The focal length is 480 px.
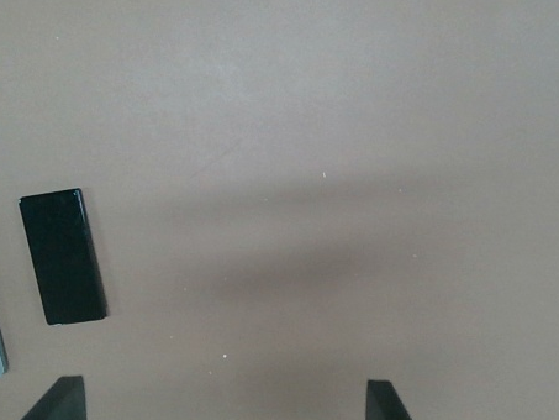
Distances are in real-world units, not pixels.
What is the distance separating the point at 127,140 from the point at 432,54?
351 millimetres

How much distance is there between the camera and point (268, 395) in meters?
0.591

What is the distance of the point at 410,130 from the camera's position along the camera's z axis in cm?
54.3

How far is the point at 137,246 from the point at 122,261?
0.084ft

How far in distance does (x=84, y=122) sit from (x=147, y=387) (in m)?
0.328

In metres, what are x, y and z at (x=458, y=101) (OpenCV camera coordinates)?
(0.199, -0.120, 0.540)

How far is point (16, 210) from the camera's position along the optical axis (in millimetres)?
542

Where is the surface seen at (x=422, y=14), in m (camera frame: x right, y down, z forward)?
(0.155, -0.212, 0.523)

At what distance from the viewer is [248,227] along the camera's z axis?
0.555 m

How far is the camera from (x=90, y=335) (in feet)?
1.870

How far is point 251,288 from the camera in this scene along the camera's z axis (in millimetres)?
567

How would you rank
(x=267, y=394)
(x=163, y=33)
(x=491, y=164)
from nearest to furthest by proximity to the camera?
(x=163, y=33) → (x=491, y=164) → (x=267, y=394)

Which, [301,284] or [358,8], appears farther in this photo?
[301,284]

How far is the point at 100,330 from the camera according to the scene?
57.0 centimetres

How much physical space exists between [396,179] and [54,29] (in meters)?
0.414

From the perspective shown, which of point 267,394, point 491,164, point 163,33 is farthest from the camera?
point 267,394

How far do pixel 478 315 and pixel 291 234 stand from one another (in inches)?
9.79

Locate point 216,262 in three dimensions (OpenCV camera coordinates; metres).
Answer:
(-0.074, 0.062, 0.560)

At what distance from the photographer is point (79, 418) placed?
0.142 metres

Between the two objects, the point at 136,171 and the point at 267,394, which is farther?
the point at 267,394

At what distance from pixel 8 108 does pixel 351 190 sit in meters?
0.398

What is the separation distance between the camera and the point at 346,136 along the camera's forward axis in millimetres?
542

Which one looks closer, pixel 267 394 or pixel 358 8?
pixel 358 8
